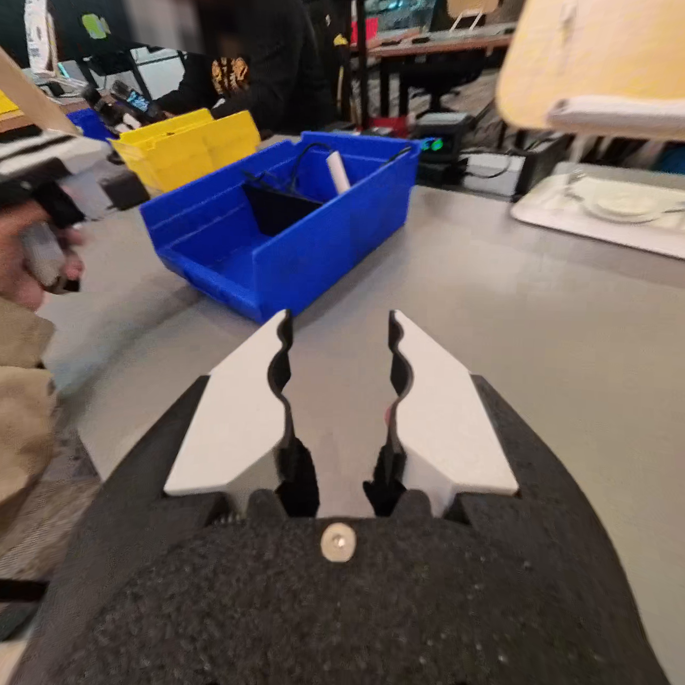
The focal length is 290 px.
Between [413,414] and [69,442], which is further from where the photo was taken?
[69,442]

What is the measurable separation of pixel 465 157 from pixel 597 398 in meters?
0.462

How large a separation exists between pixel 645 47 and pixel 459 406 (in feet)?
1.334

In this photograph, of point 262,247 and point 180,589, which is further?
point 262,247

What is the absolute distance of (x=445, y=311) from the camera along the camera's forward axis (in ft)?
1.013

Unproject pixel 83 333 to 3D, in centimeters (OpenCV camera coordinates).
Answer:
(-32.0, -1.2, 36.1)

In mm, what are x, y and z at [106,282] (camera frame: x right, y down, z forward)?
(-352, -90, 437)

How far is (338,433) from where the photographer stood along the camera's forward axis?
235 mm

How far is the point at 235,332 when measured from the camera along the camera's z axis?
0.328m

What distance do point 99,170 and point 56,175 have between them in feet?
3.014

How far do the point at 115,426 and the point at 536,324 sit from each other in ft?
1.333

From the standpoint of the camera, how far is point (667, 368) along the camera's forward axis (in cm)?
23.4

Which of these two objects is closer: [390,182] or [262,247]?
[262,247]

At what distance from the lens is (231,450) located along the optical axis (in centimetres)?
7.0

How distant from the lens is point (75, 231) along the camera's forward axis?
0.293 m

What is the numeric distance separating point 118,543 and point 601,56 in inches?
18.66

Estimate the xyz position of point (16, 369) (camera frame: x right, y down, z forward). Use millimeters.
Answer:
(-269, 22, 243)

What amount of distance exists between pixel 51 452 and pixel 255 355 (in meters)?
0.285

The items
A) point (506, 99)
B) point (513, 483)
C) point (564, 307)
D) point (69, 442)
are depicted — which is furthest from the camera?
point (69, 442)

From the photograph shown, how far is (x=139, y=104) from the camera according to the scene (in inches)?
32.50

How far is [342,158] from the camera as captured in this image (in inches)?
17.33

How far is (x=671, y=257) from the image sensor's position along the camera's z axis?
31.7 cm

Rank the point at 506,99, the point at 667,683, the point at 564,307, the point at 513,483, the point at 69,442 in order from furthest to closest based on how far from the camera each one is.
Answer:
the point at 69,442, the point at 506,99, the point at 564,307, the point at 513,483, the point at 667,683
